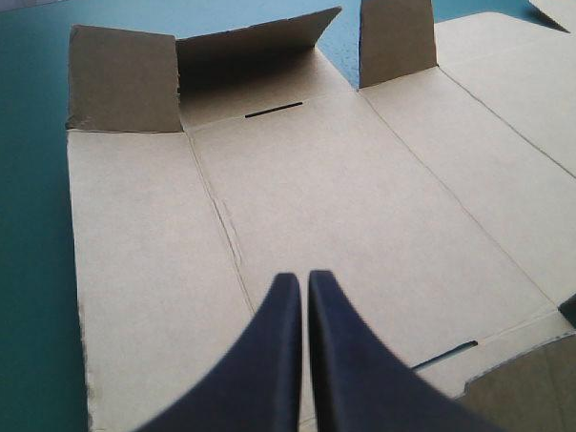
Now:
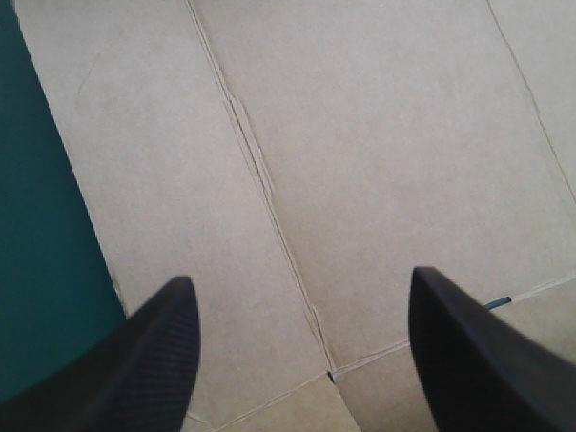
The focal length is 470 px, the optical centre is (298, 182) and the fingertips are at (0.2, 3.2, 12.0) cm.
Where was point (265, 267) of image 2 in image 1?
[227, 317]
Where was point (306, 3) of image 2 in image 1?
[277, 148]
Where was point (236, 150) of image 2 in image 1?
[214, 231]
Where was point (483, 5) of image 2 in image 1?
[404, 147]
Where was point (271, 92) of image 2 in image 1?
[247, 195]
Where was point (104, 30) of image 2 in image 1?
[126, 155]
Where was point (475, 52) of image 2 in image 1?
[403, 171]
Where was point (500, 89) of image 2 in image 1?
[427, 190]
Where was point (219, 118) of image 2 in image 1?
[203, 209]
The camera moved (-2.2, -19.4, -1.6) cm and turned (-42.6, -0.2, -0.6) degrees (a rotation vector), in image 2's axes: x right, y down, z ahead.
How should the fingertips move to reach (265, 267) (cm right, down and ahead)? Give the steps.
In image 1: (227, 317)
Lens distortion: small
Corrected for the turn = (227, 317) rotated by (42.6, 0.2, 0.6) degrees = (224, -54)
Parallax in y = -54 - 267 = -321 px
Pixels from centre = -54 - 182 = -236 px
Depth = (focal length * move down - pixels from centre * move ahead) / parallax = (470 * (-19.4) - (-236) * (-1.6)) / (-321) = (-9118 - 377.6) / (-321) = -9495.6 / (-321) = 29.6 cm
Right of the camera = (x - centre x) * depth / focal length = (265 - 298) * 29.6 / 470 = -2.1 cm
Down from the camera = (y - centre y) * depth / focal length = (267 - 182) * 29.6 / 470 = 5.4 cm
Offset = (right, down, depth) - fingertips = (-2.1, 5.4, 29.6) - (0.2, 3.2, 12.0) = (-2.3, 2.2, 17.6) cm
If I closed now, would that point be between the fingertips? no
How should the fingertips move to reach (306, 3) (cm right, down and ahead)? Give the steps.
In image 1: (277, 148)
Lens distortion: small
Corrected for the turn = (277, 148) rotated by (42.6, 0.2, 0.6) degrees = (273, -318)
Parallax in y = -318 - 3 = -321 px
Pixels from centre = -318 - 182 = -500 px
Depth = (focal length * move down - pixels from centre * move ahead) / parallax = (470 * (-19.4) - (-500) * (-1.6)) / (-321) = (-9118 - 800) / (-321) = -9918 / (-321) = 30.9 cm
Right of the camera = (x - centre x) * depth / focal length = (306 - 298) * 30.9 / 470 = 0.5 cm
Down from the camera = (y - centre y) * depth / focal length = (3 - 182) * 30.9 / 470 = -11.8 cm
Offset = (right, down, depth) - fingertips = (0.5, -11.8, 30.9) - (0.2, 3.2, 12.0) = (0.3, -15.0, 18.9) cm
If I closed now, would that point be between the fingertips? no
